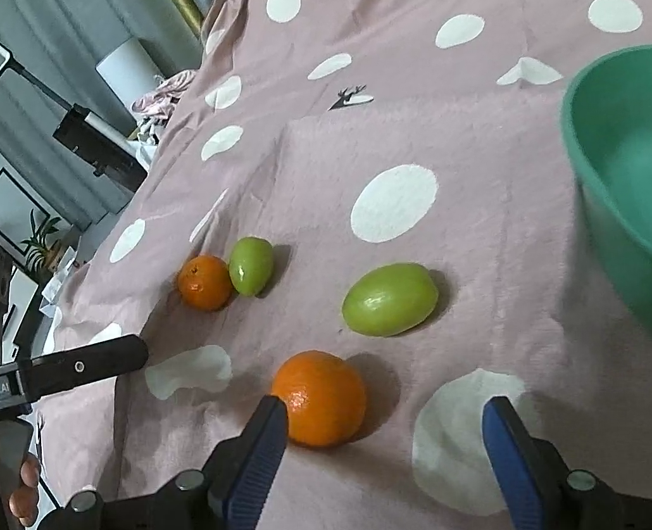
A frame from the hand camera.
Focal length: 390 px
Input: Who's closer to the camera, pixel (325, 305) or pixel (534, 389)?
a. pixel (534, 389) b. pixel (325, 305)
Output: a. pixel (534, 389)
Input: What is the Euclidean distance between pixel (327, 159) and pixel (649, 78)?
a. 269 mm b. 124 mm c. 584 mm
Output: a. 269 mm
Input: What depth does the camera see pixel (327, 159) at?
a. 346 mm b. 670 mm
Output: a. 346 mm
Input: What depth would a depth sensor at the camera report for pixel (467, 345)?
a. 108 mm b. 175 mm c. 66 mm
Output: b. 175 mm
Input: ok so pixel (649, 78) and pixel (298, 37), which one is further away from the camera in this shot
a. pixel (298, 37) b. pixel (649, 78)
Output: a. pixel (298, 37)
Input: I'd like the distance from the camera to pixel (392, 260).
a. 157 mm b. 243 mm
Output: b. 243 mm
